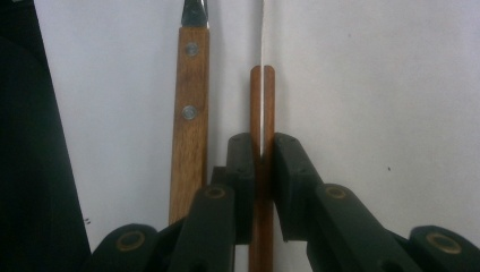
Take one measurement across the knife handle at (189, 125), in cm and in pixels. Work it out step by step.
Real size ≈ 1.4 cm
Endpoints: (173, 125), (207, 126)
Apparent size = sqrt((207 - 173)^2 + (126 - 125)^2) = 34 px
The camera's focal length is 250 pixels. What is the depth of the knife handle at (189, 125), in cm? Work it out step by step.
Depth = focal length * real size / apparent size = 250 * 1.4 / 34 = 10.3 cm
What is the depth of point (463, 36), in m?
0.113
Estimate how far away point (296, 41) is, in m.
0.116
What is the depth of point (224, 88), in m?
0.116
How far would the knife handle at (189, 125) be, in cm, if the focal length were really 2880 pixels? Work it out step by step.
Depth = focal length * real size / apparent size = 2880 * 1.4 / 34 = 118.6 cm
